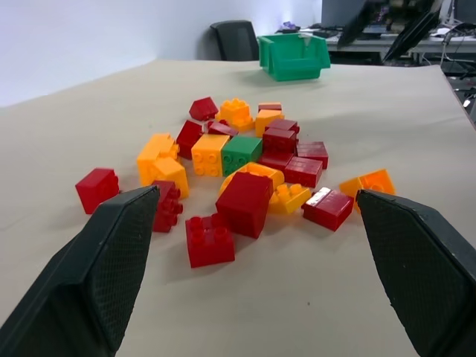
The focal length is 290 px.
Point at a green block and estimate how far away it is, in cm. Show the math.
Pixel: (242, 152)
Edges: (222, 160), (262, 140)
Size in the image = √((262 - 222)² + (160 - 140)²) = 45 px
Real size ≈ 4.8 cm
Distance from the camera = focal length · real size / size in the image = 290 · 4.8 / 45 = 30.9 cm
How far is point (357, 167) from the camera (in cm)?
30.2
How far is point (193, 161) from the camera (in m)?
0.312
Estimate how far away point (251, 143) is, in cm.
30.7
